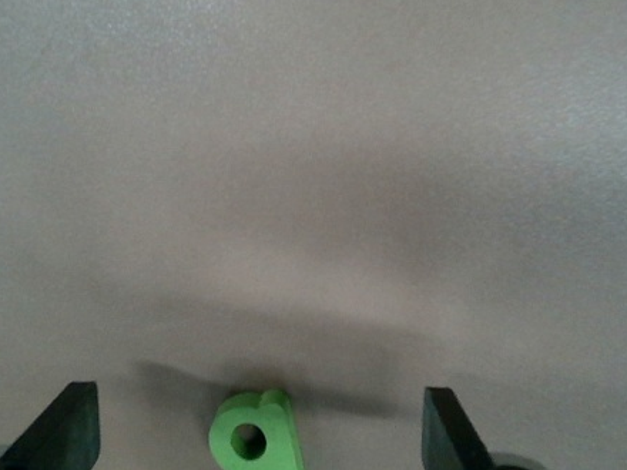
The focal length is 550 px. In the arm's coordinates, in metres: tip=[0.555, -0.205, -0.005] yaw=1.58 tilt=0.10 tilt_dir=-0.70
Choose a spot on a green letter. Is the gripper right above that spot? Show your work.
Green letter: pixel (261, 440)
Where the gripper would land: (262, 412)
Error right in the image ≈ 0.000 m
Error up in the image ≈ -0.009 m
Image right, in the arm's axes = (cos(yaw), sin(yaw)) = (cos(1.58), sin(1.58)) = (-0.009, 1.000)
Image up, in the arm's axes = (-sin(yaw), cos(yaw)) = (-1.000, -0.009)
Move = error right * image right + error up * image up = 0.000 * (-0.009, 1.000) + (-0.009) * (-1.000, -0.009) = (0.009, 0.000) m
Target = tip + move = (0.555, -0.205) + (0.009, 0.000) = (0.564, -0.205) m
Length of the move = sqrt(0.009^2 + 0.000^2) = 0.009 m
Lined up (within 0.02 m)? 0.009 < 0.02, so yes
